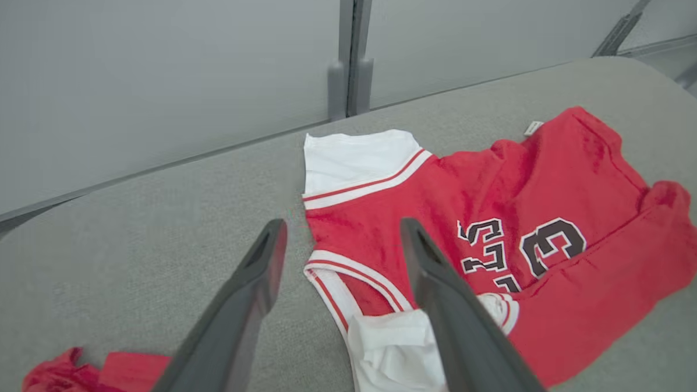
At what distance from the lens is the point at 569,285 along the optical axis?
9.52 inches

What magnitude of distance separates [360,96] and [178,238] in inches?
22.76

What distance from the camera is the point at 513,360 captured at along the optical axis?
5.4cm

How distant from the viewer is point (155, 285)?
0.845 ft

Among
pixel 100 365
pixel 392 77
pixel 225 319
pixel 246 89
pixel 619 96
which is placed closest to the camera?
pixel 225 319

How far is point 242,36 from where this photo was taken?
0.525 metres

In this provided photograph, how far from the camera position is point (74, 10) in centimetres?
39.6

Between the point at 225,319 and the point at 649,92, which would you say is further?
the point at 649,92

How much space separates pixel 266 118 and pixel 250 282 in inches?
26.67

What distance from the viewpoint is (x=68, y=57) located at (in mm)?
438

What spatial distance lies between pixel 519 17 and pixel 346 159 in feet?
2.404

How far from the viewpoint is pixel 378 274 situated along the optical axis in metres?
0.254

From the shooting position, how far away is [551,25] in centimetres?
80.0

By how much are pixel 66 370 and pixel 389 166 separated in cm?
33.5

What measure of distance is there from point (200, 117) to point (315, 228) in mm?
498

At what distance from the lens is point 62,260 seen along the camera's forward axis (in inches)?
10.96

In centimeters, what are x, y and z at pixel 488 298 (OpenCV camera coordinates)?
(10.7, 7.8, 21.2)

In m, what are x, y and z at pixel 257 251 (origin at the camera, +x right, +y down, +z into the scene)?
(-0.029, 0.017, 0.089)

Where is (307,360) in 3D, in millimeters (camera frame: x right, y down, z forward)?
(-33, 132, 223)

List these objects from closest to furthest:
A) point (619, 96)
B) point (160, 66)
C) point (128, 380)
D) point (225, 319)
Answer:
point (225, 319), point (128, 380), point (619, 96), point (160, 66)

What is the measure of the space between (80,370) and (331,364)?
0.195 metres

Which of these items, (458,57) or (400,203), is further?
(458,57)

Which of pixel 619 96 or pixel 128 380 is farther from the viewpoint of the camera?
pixel 619 96
